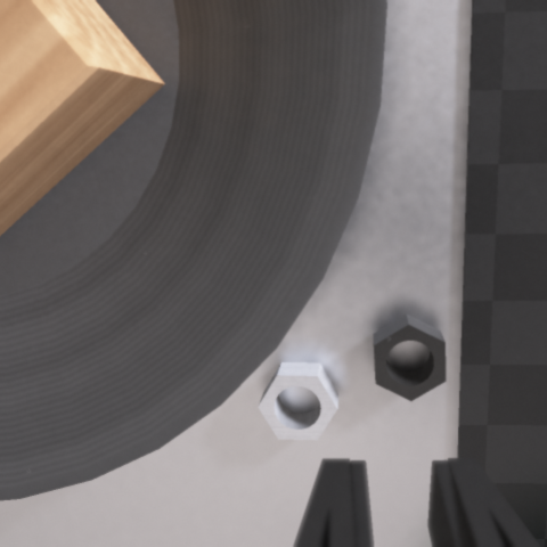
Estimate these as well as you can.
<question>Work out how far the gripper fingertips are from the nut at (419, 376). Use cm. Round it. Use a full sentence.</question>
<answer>Distance from the claw tips to the nut at (419, 376) is estimated at 6 cm.</answer>
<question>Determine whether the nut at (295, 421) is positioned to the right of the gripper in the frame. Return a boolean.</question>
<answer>false</answer>
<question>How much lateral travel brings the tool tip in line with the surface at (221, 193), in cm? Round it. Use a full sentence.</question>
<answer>The left/right displacement of the surface at (221, 193) relative to the tool tip is 3 cm left.</answer>
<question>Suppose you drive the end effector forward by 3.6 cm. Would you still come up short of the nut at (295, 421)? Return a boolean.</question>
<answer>true</answer>
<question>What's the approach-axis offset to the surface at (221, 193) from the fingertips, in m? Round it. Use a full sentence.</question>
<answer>Moving straight along its axis, the tool tip reaches the level of the surface at (221, 193) after 0.05 m.</answer>
